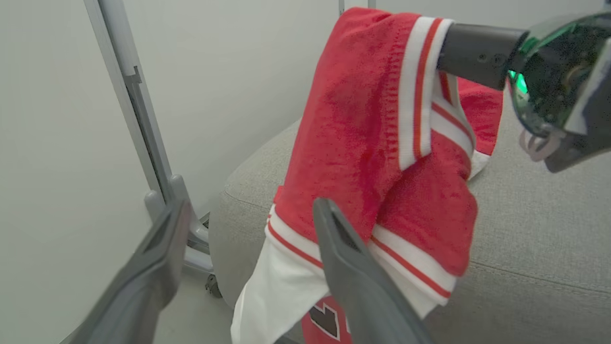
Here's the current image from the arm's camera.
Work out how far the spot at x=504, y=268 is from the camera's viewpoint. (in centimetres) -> It's roughly 31.7cm from the lens.
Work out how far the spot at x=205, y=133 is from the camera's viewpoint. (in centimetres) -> It's roughly 82.8cm from the lens.
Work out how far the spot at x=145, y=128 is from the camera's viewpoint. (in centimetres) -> It's roughly 66.0cm from the lens.
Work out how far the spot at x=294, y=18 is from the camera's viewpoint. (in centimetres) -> It's roughly 112.4cm from the lens.
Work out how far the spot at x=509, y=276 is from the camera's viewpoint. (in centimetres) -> It's roughly 31.4cm from the lens.
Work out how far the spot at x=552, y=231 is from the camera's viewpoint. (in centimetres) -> It's roughly 33.0cm from the lens.
